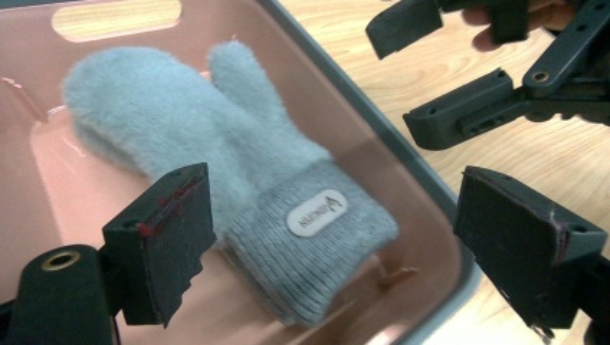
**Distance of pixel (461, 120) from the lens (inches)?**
Pixel (461, 120) sits about 4.9 in away.

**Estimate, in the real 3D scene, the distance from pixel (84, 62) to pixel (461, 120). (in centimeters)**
Around 19.9 cm.

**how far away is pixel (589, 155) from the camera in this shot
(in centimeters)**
The camera is 35.7 cm from pixel (589, 155).

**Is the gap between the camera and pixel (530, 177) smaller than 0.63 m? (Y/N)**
Y

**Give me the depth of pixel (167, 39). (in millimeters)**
Around 248 mm.

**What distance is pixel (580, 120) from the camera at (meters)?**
The camera is 0.394 m from pixel (580, 120).

